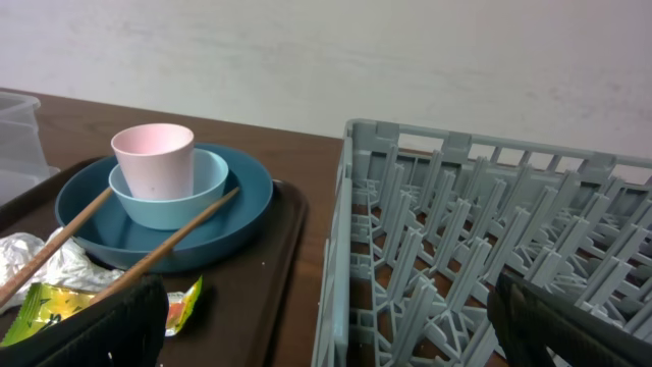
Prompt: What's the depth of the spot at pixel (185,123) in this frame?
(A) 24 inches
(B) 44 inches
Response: A

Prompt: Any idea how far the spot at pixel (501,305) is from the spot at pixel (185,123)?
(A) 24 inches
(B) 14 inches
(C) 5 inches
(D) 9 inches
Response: A

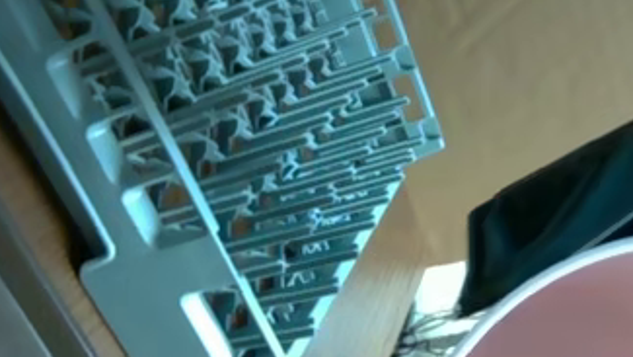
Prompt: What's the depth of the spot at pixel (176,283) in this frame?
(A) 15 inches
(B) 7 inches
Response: A

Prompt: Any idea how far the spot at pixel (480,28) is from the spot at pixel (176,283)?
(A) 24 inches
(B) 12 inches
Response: A

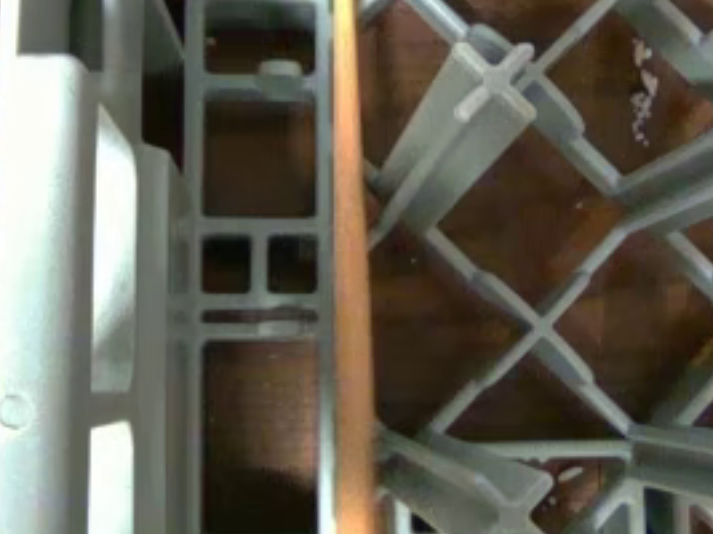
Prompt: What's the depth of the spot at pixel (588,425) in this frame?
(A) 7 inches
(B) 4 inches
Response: A

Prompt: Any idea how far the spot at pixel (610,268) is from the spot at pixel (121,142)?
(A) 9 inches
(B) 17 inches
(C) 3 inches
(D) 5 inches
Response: D

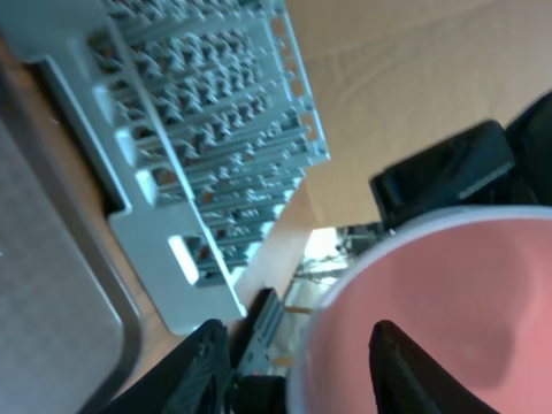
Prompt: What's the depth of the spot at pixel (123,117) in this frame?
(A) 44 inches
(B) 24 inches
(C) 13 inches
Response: C

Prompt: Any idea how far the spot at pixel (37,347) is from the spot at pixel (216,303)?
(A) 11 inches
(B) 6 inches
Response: B

